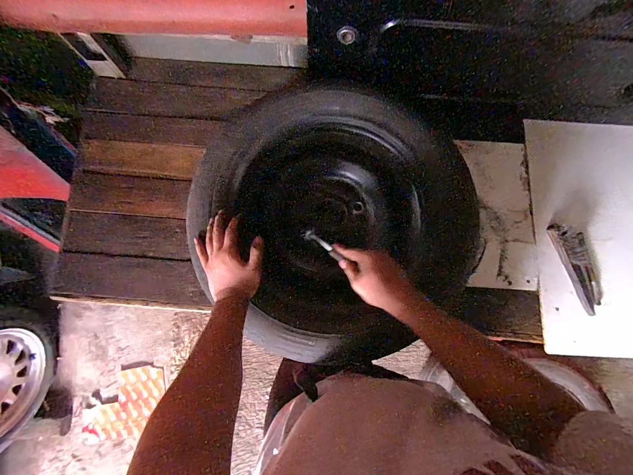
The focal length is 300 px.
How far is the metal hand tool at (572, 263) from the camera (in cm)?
68.5
